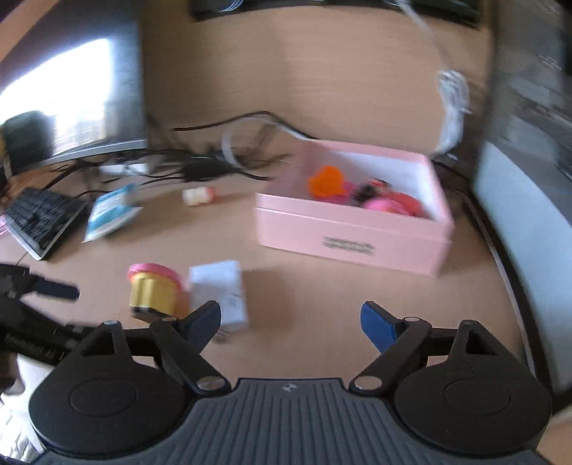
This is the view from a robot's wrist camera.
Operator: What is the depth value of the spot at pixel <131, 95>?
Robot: Approx. 12.6 inches.
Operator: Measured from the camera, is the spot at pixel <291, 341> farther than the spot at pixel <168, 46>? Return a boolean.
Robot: False
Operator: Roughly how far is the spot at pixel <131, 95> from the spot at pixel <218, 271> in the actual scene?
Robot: Approx. 13.0 inches.
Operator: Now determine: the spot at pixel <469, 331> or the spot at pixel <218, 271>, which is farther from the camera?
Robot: The spot at pixel <218, 271>.
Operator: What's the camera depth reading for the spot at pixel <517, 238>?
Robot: Approx. 8.6 inches.
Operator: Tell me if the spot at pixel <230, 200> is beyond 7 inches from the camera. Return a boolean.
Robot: True
